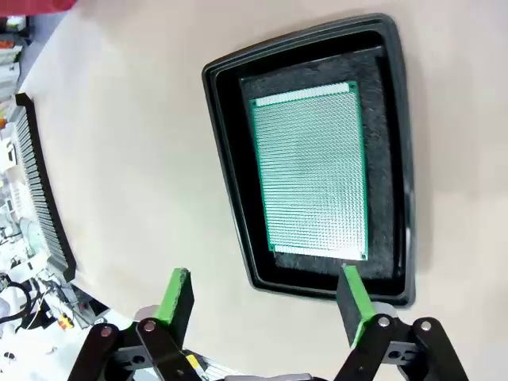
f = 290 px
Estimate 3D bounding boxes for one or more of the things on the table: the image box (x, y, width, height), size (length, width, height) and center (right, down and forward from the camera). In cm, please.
- black plastic tray: [202, 14, 213, 292]; [18.7, 13.6, 2.6]; [4.2, -1.0, 19.1] cm

